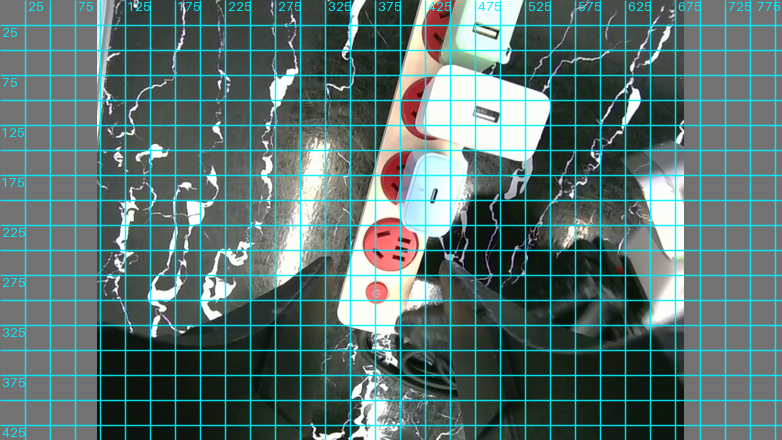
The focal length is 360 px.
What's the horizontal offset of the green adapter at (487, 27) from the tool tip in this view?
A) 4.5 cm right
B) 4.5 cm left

A)

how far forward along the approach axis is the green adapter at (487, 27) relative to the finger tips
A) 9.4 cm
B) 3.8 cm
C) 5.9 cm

A)

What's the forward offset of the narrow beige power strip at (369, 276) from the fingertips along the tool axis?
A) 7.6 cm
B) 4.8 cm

B)

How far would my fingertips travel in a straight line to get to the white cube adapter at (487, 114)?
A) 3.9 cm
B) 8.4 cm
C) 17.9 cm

B)

